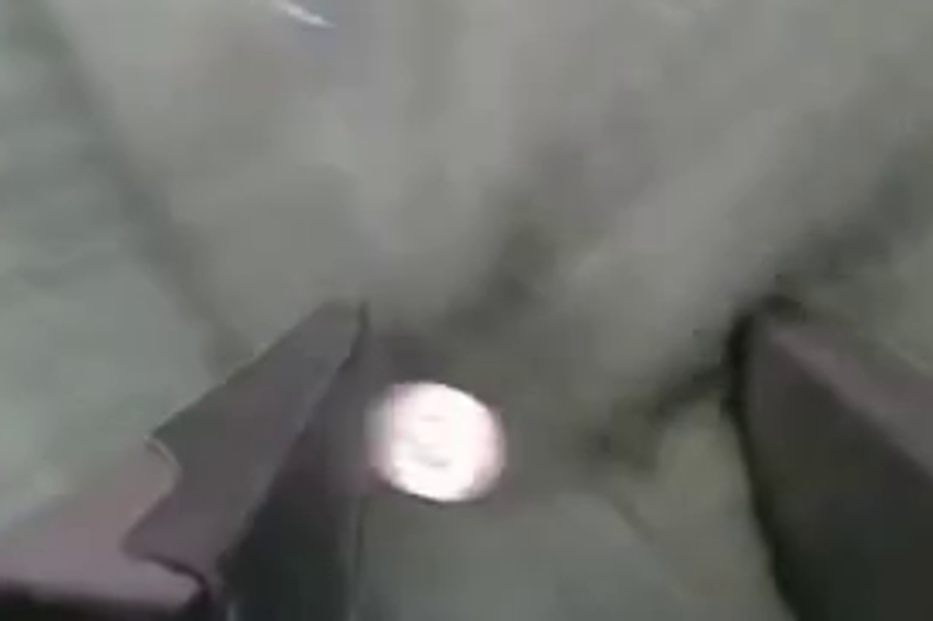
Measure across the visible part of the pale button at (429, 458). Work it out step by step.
True span ≈ 1.1 cm
Endpoints: (417, 497), (453, 389)
Span in pixels = √((453 - 417)² + (497 - 389)²) = 114 px
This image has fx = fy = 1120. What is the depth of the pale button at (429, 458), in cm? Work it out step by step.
Depth = focal length × true span / span in pixels = 1120 × 1.1 / 114 = 10.8 cm
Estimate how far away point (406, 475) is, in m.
0.11
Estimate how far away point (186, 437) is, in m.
0.07
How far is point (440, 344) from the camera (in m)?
0.11
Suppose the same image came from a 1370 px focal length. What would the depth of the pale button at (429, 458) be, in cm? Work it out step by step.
Depth = focal length × true span / span in pixels = 1370 × 1.1 / 114 = 13.2 cm
